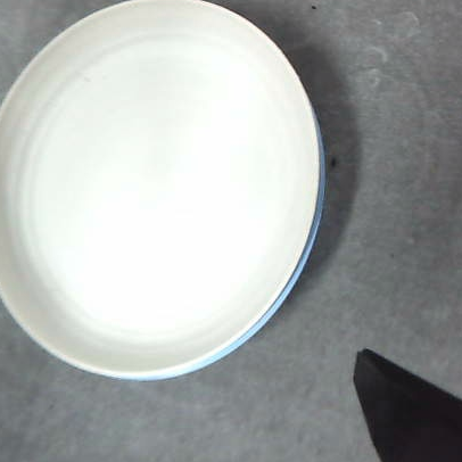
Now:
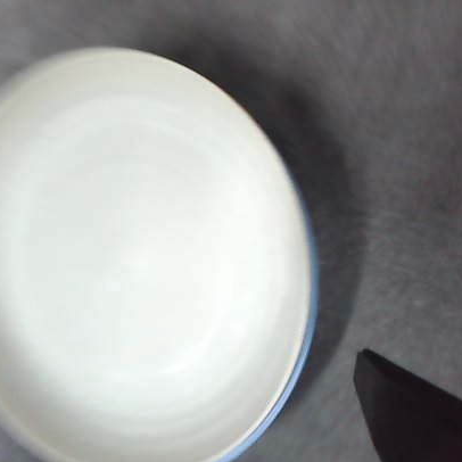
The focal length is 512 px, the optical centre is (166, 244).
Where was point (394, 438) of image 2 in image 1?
on the gripper
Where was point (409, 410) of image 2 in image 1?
on the gripper
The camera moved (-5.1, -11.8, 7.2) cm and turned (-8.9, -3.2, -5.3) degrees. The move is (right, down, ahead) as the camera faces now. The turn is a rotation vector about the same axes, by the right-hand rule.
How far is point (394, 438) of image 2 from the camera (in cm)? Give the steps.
Same point in image 1: it moves with the camera, so can't triangulate
Depth ≈ 10.4 cm
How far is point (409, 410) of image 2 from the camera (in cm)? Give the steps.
Same point in image 1: it moves with the camera, so can't triangulate
Depth ≈ 9.8 cm
